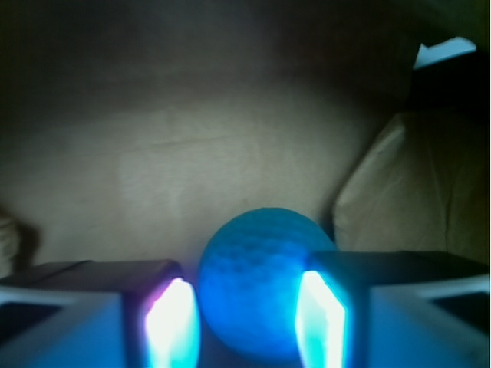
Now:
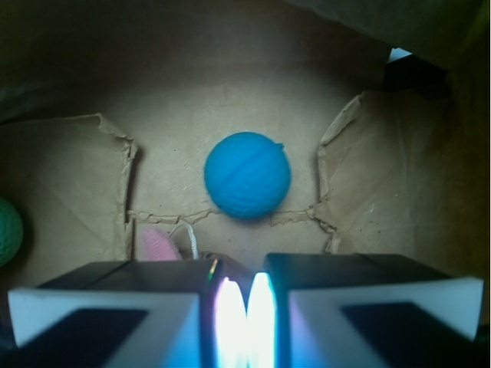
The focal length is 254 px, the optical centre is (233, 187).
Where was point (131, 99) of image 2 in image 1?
[9, 143]
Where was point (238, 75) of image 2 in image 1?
[190, 93]
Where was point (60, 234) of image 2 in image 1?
out of view
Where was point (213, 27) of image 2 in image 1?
[138, 12]
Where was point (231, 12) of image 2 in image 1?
out of view
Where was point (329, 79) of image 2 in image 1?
[332, 94]
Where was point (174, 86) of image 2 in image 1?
[80, 116]
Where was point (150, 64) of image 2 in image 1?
[33, 81]
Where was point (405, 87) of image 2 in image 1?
[441, 105]
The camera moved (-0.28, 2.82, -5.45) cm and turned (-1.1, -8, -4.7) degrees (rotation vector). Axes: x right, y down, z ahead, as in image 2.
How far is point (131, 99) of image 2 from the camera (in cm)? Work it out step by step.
Match in image 1: (9, 143)
Lens distortion: too large to triangulate
Depth: about 13.9 cm
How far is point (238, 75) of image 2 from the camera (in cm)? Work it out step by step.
Match in image 1: (190, 93)
Lens distortion: small
Corrected for the turn = (190, 93) rotated by (1.1, 8, 4.7) degrees = (234, 87)
Parallax in y = 87 - 75 = 12 px
Pixels from centre = 87 - 187 = -100 px
Depth = (focal length * move down - pixels from centre * move ahead) / parallax = (254 * 2.82 - (-100) * (-5.45)) / 12 = (716.28 - 545) / 12 = 171.28 / 12 = 14.3 cm
